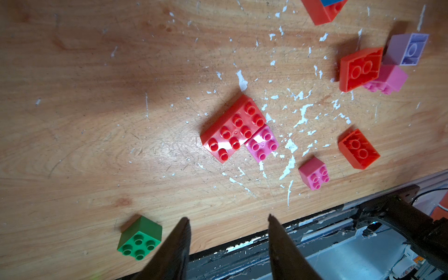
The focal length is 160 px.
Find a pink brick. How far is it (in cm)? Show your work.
Location: (313, 171)
Endpoints: (306, 162), (322, 183)
Size in the image = sqrt((322 - 306)^2 + (183 - 162)^2) = 26 px
True size: about 3.6 cm
Distance = focal length * true size / size in the image = 160 * 3.6 / 26 = 22.2 cm
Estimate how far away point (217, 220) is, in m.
0.222
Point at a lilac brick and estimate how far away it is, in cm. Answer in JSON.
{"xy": [262, 144], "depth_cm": 17.1}
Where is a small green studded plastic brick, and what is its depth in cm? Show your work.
Location: (140, 238)
Endpoints: (129, 227), (151, 251)
Size in the image = sqrt((151 - 129)^2 + (251 - 227)^2) = 33 px
True size: about 3.5 cm
Distance = focal length * true size / size in the image = 160 * 3.5 / 33 = 17.0 cm
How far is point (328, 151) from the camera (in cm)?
23.9
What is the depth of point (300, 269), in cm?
6.0
